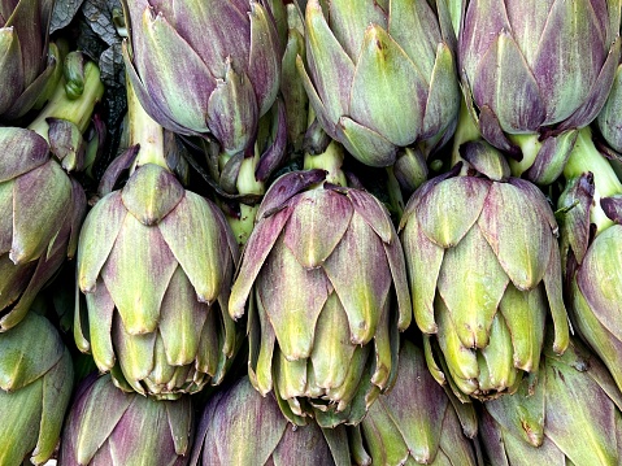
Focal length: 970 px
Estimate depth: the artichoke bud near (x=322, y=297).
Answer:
41.2 cm
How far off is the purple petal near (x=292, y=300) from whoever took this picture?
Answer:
41.3 cm
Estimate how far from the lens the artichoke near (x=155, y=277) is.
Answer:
42.1 cm
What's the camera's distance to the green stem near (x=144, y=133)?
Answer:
47.3 cm
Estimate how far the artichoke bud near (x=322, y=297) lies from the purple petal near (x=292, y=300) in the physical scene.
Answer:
1.3 cm
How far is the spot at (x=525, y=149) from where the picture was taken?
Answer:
45.5 cm
